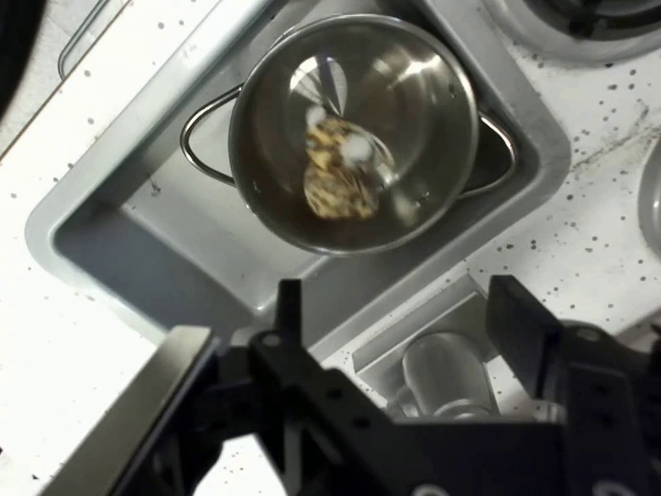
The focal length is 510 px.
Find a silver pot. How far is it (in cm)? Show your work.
Position in the image: (360, 64)
Opposite edges: (258, 216), (449, 51)
Span in the image = √((449 − 258)² + (216 − 51)²) = 252 px
True span ≈ 12.1 cm
Distance from the camera = focal length × true span ÷ span in the image = 510 × 12.1 ÷ 252 = 24.5 cm
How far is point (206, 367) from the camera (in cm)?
10.9
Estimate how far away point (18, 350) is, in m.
0.31
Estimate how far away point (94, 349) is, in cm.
31.1
